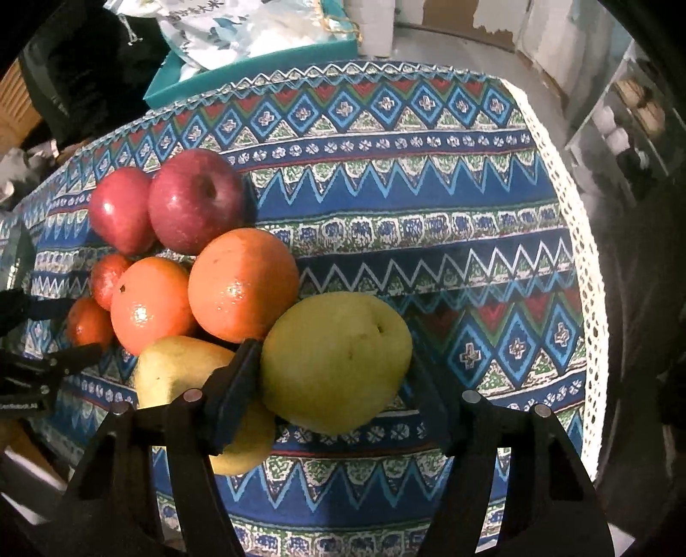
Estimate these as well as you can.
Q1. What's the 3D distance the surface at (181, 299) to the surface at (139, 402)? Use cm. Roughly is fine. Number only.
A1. 6

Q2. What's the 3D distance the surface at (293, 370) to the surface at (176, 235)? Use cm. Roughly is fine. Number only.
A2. 11

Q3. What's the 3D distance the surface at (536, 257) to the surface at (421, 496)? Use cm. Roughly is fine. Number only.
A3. 17

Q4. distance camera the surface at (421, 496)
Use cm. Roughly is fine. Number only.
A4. 11

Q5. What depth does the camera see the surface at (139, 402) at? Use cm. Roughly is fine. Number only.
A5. 9

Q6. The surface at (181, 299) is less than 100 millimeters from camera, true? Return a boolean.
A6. false

